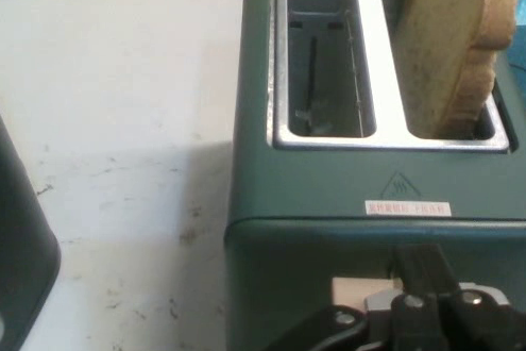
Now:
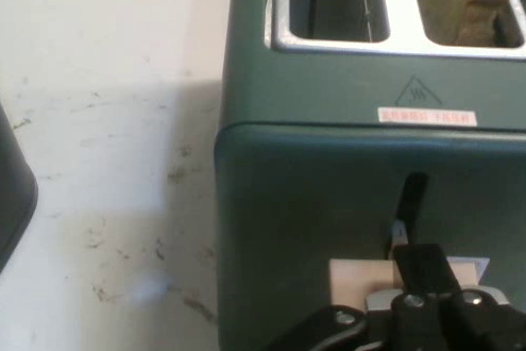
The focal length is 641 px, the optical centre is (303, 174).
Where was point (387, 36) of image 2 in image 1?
[374, 131]
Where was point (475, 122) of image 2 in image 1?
[449, 212]
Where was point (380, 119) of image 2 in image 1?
[367, 212]
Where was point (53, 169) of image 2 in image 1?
[74, 233]
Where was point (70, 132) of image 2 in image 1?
[89, 196]
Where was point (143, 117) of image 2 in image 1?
[157, 180]
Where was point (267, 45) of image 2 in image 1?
[268, 142]
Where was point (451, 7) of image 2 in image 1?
[432, 96]
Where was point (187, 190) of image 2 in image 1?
[198, 250]
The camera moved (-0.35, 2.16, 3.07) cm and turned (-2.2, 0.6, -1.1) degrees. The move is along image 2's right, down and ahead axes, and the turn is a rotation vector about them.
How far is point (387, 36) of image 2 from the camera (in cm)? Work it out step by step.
Same point in image 1: (374, 131)
Lens distortion: small
With the camera's turn undone = (374, 131) rotated by (2.2, -0.6, 1.1) degrees = (368, 108)
Disparity in y = 108 - 36 = 72 px
Pixels from centre = 108 - 174 = -66 px
Depth = (focal length * move down - pixels from centre * move ahead) / disparity = (641 * 2.16 - (-66) * 3.07) / 72 = (1384.56 - (-202.62)) / 72 = 1587.18 / 72 = 22.0 cm
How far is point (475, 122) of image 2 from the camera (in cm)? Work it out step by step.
Same point in image 1: (449, 212)
Lens distortion: small
With the camera's turn undone = (449, 212) rotated by (2.2, -0.6, 1.1) degrees = (441, 190)
Disparity in y = 190 - 122 = 68 px
Pixels from centre = 190 - 174 = 16 px
Depth = (focal length * move down - pixels from centre * move ahead) / disparity = (641 * 2.16 - 16 * 3.07) / 68 = (1384.56 - 49.12) / 68 = 1335.44 / 68 = 19.6 cm
